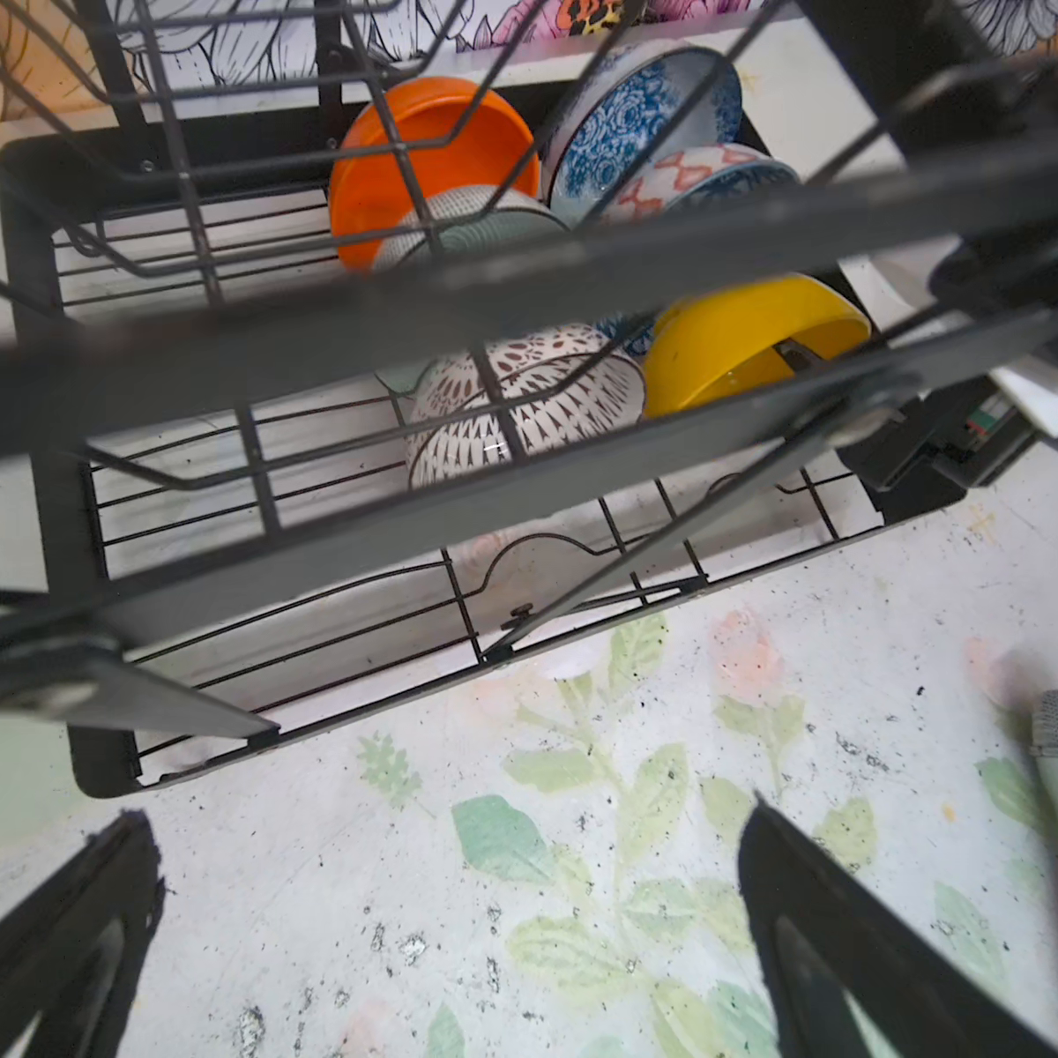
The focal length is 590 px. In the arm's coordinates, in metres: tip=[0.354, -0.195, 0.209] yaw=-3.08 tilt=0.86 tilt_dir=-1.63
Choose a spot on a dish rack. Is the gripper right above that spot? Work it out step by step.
Dish rack: at (270, 592)
Going straight down, the gripper lands at: (385, 799)
Error right in the picture: about -0.027 m
Error up in the picture: about 0.032 m
Picture right, in the arm's axes = (cos(yaw), sin(yaw)) = (cos(-3.08), sin(-3.08)) = (-0.998, -0.062)
Picture up, in the arm's axes = (-sin(yaw), cos(yaw)) = (0.062, -0.998)
Move = error right * picture right + error up * picture up = -0.027 * (-0.998, -0.062) + 0.032 * (0.062, -0.998) = (0.029, -0.030) m
Goal = tip + move = (0.354, -0.195) + (0.029, -0.030) = (0.383, -0.225) m
Length of the move = sqrt(0.029^2 + (-0.030)^2) = 0.042 m
Lined up (within 0.02 m)? 0.042 >= 0.02, so no
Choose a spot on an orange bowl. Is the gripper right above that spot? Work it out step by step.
Orange bowl: at (428, 100)
Going straight down, the gripper lands at: (385, 799)
Error right in the picture: about 0.004 m
Error up in the picture: about 0.282 m
Picture right, in the arm's axes = (cos(yaw), sin(yaw)) = (cos(-3.08), sin(-3.08)) = (-0.998, -0.062)
Picture up, in the arm's axes = (-sin(yaw), cos(yaw)) = (0.062, -0.998)
Move = error right * picture right + error up * picture up = 0.004 * (-0.998, -0.062) + 0.282 * (0.062, -0.998) = (0.013, -0.282) m
Goal = tip + move = (0.354, -0.195) + (0.013, -0.282) = (0.367, -0.477) m
Length of the move = sqrt(0.013^2 + (-0.282)^2) = 0.282 m
Lined up (within 0.02 m)? 0.282 >= 0.02, so no
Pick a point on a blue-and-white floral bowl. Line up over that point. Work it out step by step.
Blue-and-white floral bowl: at (628, 100)
Going straight down, the gripper lands at: (385, 799)
Error right in the picture: about 0.109 m
Error up in the picture: about 0.313 m
Picture right, in the arm's axes = (cos(yaw), sin(yaw)) = (cos(-3.08), sin(-3.08)) = (-0.998, -0.062)
Picture up, in the arm's axes = (-sin(yaw), cos(yaw)) = (0.062, -0.998)
Move = error right * picture right + error up * picture up = 0.109 * (-0.998, -0.062) + 0.313 * (0.062, -0.998) = (-0.089, -0.319) m
Goal = tip + move = (0.354, -0.195) + (-0.089, -0.319) = (0.265, -0.514) m
Length of the move = sqrt((-0.089)^2 + (-0.319)^2) = 0.331 m
Lined up before moving (within 0.02 m)? 0.331 >= 0.02, so no
